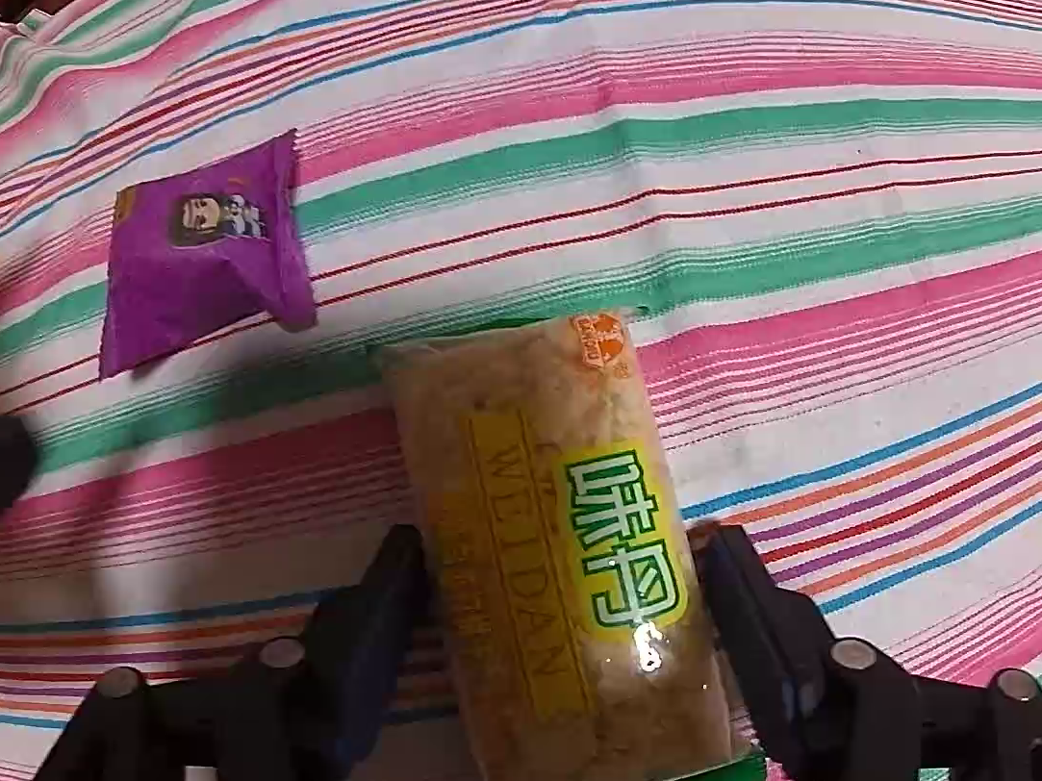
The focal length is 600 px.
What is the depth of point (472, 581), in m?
0.10
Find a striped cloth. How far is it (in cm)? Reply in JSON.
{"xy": [938, 252], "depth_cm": 14.9}
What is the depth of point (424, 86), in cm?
16.6
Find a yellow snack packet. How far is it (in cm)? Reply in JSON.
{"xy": [553, 534], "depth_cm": 9.7}
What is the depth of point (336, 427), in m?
0.14
